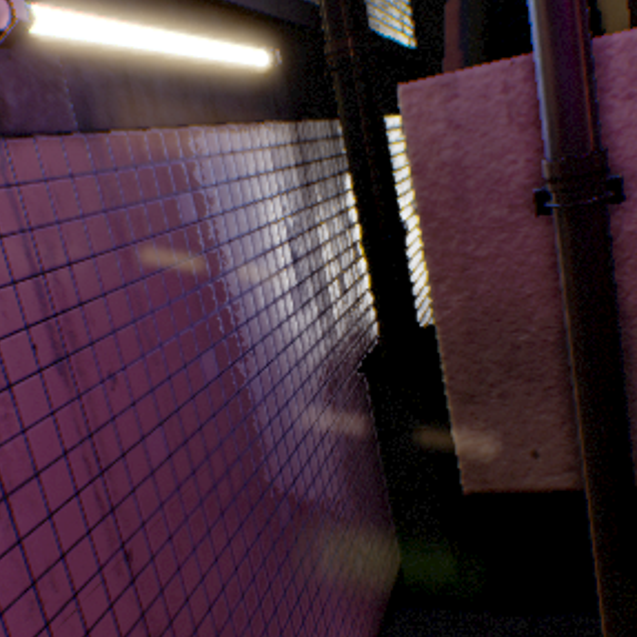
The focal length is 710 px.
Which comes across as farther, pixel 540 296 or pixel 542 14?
pixel 540 296

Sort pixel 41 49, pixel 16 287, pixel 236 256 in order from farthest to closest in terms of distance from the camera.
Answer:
1. pixel 236 256
2. pixel 41 49
3. pixel 16 287

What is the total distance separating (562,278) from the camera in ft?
9.66

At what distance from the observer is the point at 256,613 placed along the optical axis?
331cm

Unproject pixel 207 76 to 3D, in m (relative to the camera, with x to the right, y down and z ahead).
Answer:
(-0.54, -1.17, 3.47)

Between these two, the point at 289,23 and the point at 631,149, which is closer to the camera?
the point at 631,149

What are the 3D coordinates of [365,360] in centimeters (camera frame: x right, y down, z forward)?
(34, 33, 540)

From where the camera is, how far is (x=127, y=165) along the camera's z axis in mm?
2736

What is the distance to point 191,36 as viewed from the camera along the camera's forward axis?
3358mm

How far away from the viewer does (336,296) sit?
508cm

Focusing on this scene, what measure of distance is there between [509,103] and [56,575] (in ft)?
8.55

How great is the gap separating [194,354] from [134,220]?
643 mm

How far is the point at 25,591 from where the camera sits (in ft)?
6.46

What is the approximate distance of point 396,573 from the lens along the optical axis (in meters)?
5.75

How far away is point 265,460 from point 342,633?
1531 millimetres

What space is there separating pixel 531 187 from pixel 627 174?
1.28 feet

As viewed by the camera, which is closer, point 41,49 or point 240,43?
point 41,49

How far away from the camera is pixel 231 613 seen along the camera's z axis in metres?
3.09

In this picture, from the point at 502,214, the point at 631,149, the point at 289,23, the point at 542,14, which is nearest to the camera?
the point at 542,14

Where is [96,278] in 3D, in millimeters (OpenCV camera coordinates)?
(-780, -137, 2462)

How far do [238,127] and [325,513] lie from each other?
233cm

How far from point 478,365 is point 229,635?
1717 mm

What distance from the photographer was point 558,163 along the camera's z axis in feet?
9.12
